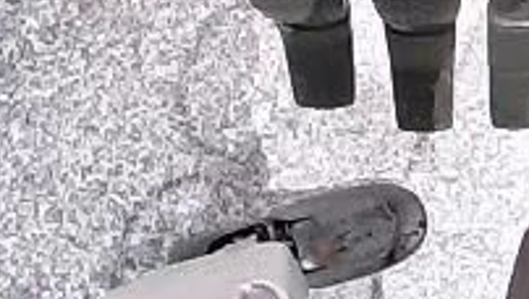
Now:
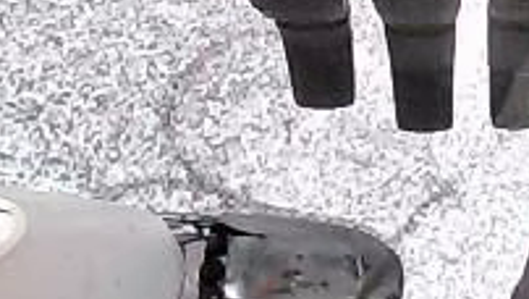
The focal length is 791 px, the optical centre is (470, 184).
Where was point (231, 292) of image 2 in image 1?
[307, 264]
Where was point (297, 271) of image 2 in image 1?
[346, 232]
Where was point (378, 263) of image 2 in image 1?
[401, 202]
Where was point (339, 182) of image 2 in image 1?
[352, 153]
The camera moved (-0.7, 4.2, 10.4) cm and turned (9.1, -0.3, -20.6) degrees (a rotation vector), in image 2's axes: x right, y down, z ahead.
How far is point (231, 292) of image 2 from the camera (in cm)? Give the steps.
Same point in image 1: (307, 264)
Lens distortion: small
With the camera's turn undone = (307, 264) rotated by (-9.1, 0.3, 20.6) degrees = (267, 327)
Disparity in x = 267 - 231 = 36 px
Pixels from centre = 267 - 470 = -203 px
Depth = (focal length * move right - pixels from centre * move ahead) / disparity = (791 * (-0.7) - (-203) * 10.4) / 36 = (-553.7 - (-2111.2)) / 36 = 1557.5 / 36 = 43.3 cm
